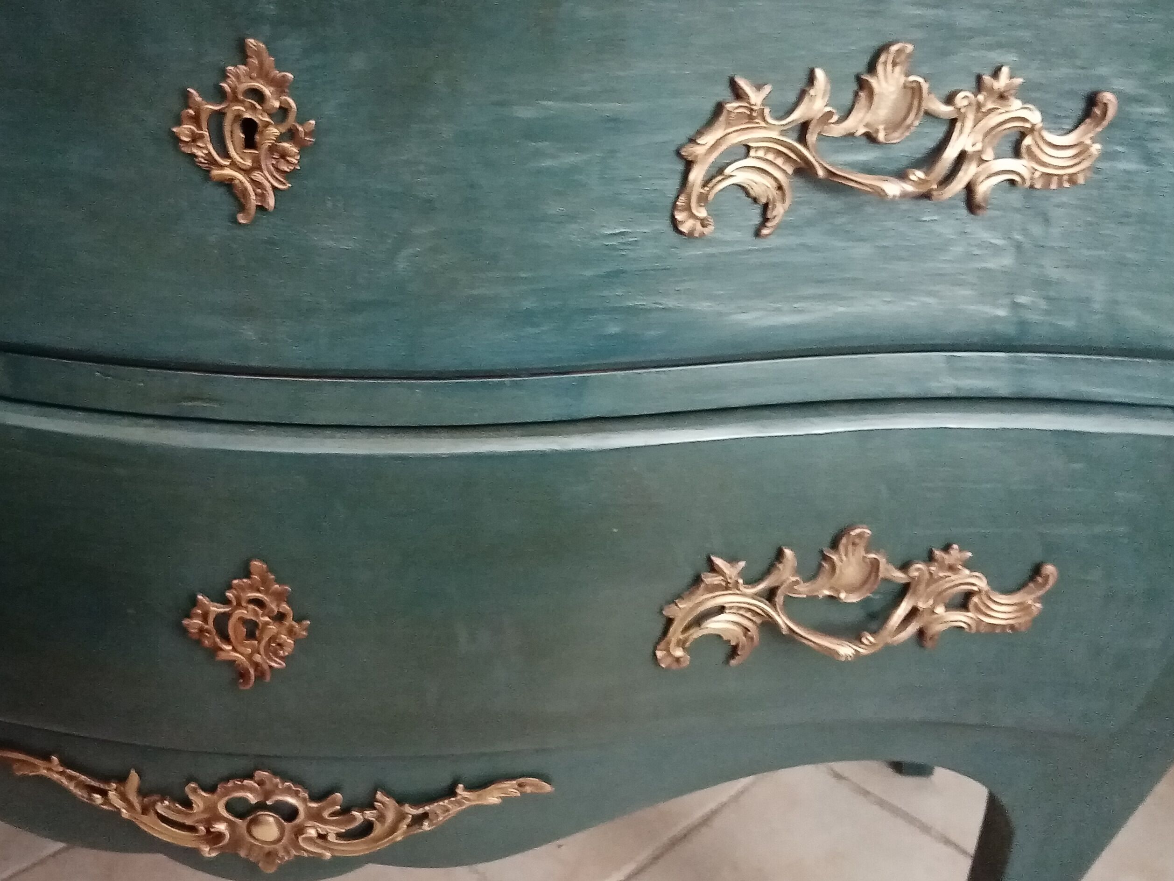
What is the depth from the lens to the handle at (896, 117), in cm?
63.1
